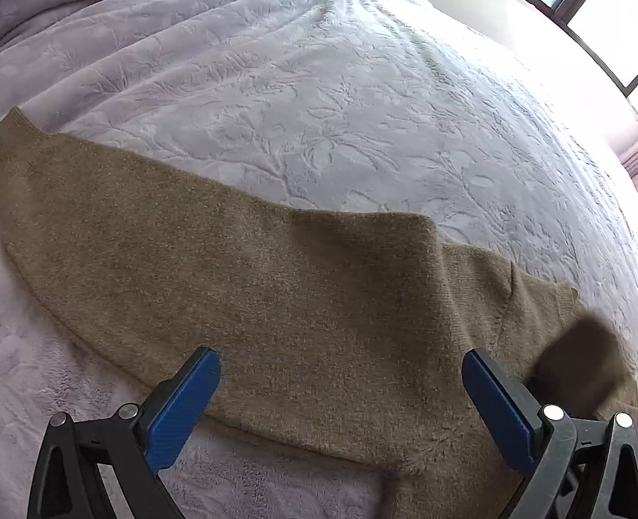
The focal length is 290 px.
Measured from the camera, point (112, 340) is 12 cm away.
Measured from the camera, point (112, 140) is 17 cm away.
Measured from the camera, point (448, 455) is 11 cm away.
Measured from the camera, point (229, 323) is 13 cm away.
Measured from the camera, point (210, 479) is 10 cm away.
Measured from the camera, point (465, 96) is 35 cm away.
